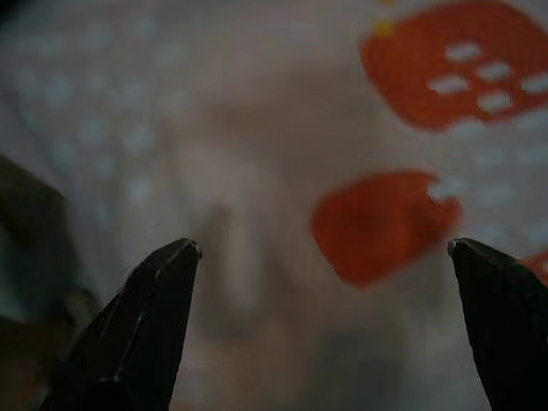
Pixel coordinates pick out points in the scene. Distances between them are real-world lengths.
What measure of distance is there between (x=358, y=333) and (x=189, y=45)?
147mm

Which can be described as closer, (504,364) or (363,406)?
(504,364)

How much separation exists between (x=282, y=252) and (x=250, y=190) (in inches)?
1.13

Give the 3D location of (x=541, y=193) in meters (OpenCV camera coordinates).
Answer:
(0.111, -0.005, 0.174)

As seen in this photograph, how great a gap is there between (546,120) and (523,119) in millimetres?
11

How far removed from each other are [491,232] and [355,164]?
0.060m

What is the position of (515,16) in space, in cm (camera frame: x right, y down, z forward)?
(11.4, -9.0, 19.9)

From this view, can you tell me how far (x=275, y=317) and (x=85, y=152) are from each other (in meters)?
0.112

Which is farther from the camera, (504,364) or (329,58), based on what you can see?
(329,58)

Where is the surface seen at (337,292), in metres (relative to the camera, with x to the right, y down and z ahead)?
(0.024, 0.033, 0.162)

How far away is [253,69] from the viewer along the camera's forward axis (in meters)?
0.192

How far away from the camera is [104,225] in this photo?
0.621 feet

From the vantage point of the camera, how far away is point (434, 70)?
7.46 inches

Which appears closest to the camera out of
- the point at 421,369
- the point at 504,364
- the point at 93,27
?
the point at 504,364

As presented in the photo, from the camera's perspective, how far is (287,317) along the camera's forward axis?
0.163m

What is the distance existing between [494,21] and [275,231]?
0.144 meters

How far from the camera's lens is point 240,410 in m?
0.161

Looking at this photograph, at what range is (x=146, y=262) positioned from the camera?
9.4cm

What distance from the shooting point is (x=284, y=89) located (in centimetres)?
18.7

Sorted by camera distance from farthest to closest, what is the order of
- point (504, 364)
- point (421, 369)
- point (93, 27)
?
point (93, 27) > point (421, 369) > point (504, 364)

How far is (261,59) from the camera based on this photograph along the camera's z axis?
0.194m

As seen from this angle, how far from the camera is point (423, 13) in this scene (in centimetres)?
20.0

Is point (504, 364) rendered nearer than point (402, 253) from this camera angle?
Yes
